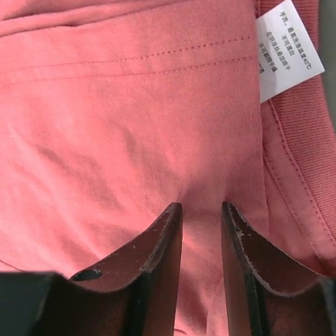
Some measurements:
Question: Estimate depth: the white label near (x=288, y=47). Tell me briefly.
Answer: Around 0.111 metres.

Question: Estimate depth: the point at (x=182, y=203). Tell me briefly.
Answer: Around 0.152 metres.

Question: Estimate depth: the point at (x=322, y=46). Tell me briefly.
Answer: Around 0.111 metres.

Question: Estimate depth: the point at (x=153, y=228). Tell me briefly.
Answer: Around 0.112 metres.

